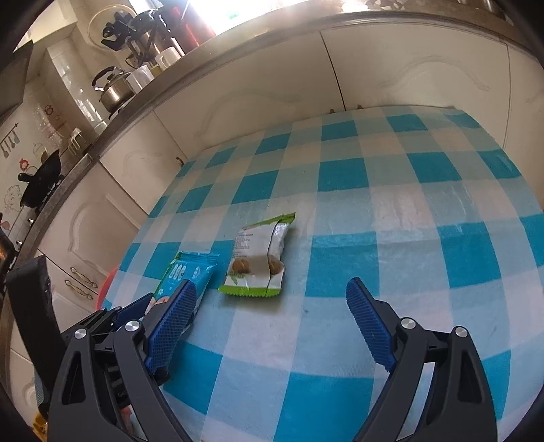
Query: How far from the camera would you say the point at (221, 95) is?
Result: 34.8 centimeters.
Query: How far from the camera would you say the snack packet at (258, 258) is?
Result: 16.8 centimeters.
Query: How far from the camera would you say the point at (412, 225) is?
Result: 14.8 centimeters.
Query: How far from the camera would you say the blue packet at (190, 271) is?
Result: 19.5 centimeters.
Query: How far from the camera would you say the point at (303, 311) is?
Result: 14.2 centimeters.
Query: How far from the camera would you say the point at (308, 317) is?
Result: 13.7 centimeters.
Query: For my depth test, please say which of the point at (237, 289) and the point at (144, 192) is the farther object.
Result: The point at (144, 192).
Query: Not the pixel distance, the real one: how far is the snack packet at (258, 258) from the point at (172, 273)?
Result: 10.5 centimeters.
